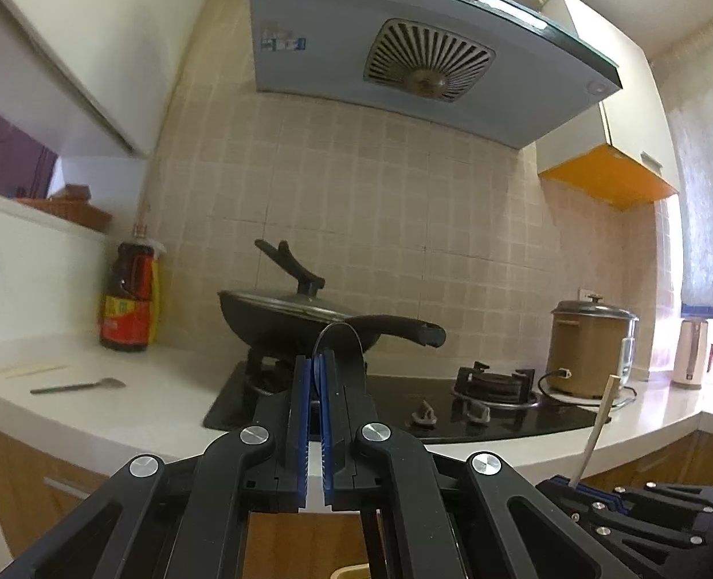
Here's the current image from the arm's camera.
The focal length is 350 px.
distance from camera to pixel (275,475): 2.8 in
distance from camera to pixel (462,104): 36.3 in
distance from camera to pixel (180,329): 33.0 in
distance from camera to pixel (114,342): 24.6 in
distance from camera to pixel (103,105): 19.8 in
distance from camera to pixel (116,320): 24.6 in
